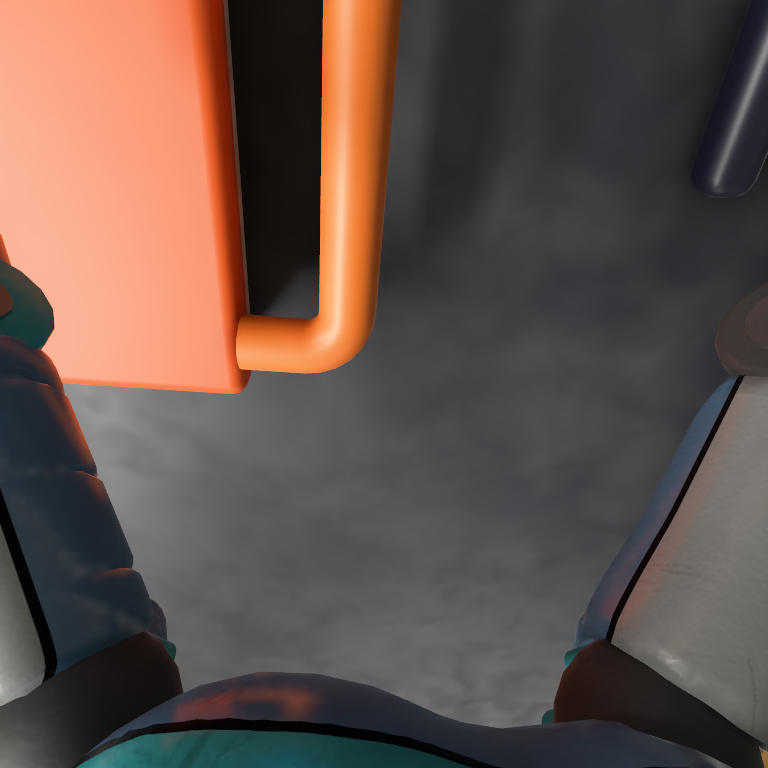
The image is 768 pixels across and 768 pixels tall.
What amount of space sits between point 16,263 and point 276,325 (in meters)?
0.068

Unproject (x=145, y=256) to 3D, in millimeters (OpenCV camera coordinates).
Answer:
(-62, -33, 130)

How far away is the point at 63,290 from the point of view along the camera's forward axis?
136 millimetres

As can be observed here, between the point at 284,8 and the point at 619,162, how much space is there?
0.350 feet

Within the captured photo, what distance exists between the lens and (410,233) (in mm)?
169

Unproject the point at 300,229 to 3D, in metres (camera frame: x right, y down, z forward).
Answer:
(-0.028, -0.051, 0.168)

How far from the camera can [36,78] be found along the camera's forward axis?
0.108m

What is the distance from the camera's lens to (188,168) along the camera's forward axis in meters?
0.119

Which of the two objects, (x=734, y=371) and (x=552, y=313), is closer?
(x=734, y=371)

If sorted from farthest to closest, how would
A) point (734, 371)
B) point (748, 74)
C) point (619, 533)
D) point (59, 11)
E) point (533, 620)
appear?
point (533, 620), point (619, 533), point (748, 74), point (59, 11), point (734, 371)

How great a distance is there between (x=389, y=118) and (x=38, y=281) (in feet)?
0.331

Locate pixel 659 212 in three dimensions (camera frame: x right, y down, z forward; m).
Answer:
(0.090, -0.056, 0.165)

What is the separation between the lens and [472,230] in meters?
0.168

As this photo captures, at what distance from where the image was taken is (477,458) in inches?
8.87

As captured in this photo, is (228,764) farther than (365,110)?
No

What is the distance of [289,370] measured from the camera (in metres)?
0.145

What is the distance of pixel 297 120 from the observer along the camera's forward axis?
150 millimetres

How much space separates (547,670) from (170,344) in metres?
0.319

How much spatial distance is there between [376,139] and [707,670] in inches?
4.27

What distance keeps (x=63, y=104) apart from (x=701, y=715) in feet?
0.485

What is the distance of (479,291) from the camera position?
0.180m

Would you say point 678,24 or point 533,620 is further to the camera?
point 533,620

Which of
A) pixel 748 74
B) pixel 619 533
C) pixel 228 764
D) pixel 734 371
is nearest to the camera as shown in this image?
pixel 228 764
